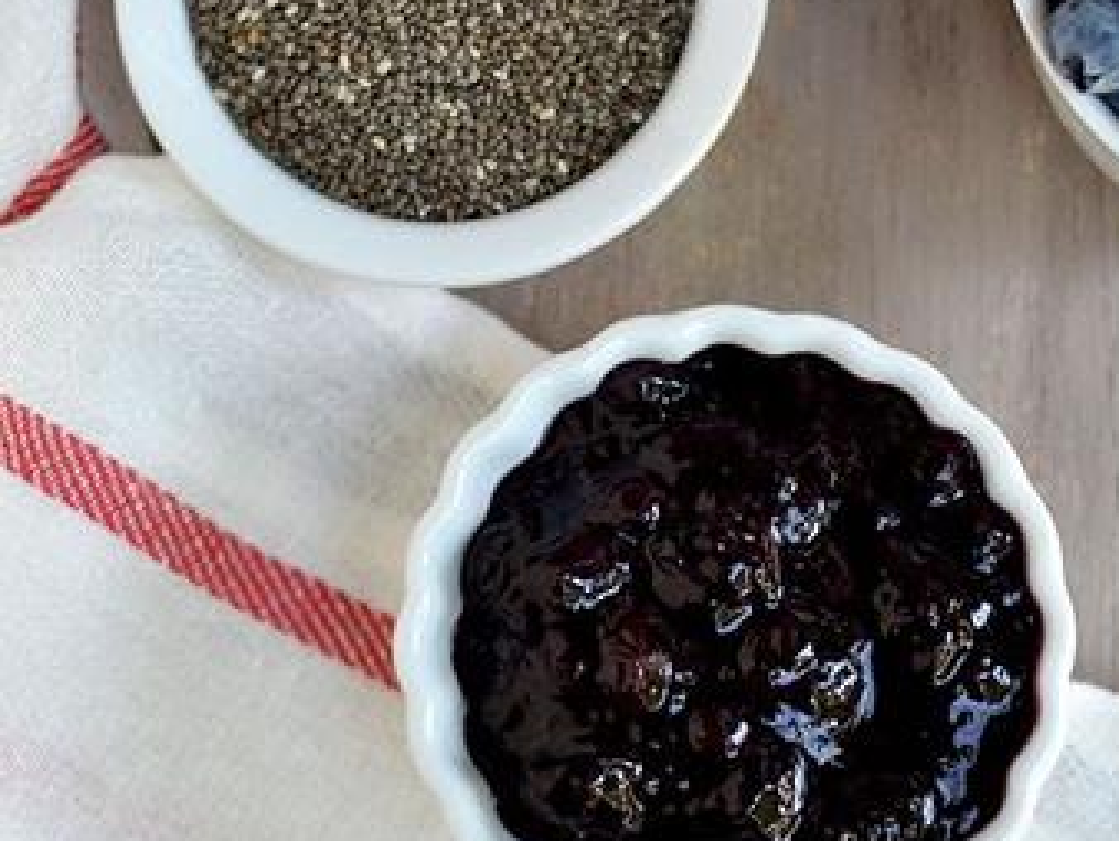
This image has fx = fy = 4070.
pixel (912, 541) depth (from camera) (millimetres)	539
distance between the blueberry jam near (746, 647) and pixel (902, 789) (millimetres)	28
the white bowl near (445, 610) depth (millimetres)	548
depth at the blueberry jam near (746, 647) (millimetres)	527
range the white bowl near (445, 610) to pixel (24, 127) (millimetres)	95
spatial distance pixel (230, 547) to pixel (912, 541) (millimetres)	103
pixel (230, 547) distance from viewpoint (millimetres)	577
